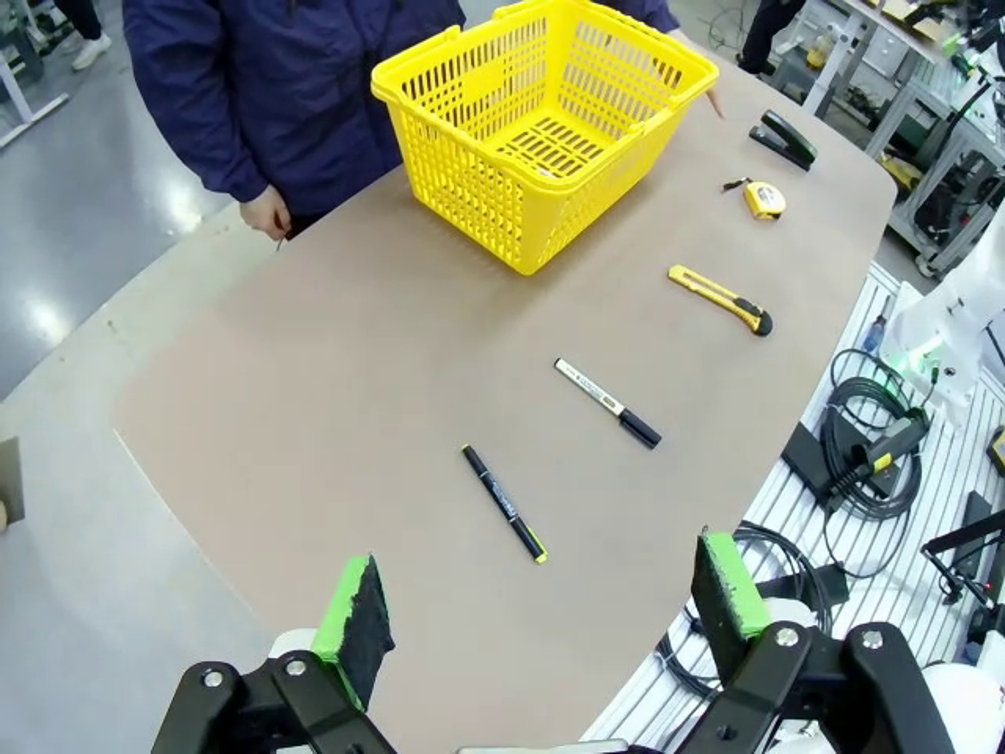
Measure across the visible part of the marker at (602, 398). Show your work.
Physical span ~ 13.7 cm
Edges: (556, 360), (657, 443)
Span in the image = sqrt((657 - 556)**2 + (443 - 360)**2) = 131 px
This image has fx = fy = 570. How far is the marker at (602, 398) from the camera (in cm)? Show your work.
Distance from the camera = focal length * physical span / span in the image = 570 * 13.7 / 131 = 59.6 cm
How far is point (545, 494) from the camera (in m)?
0.54
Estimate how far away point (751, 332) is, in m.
0.65
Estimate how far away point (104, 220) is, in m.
1.77
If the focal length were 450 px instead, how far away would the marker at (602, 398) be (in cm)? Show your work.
Distance from the camera = focal length * physical span / span in the image = 450 * 13.7 / 131 = 47.1 cm
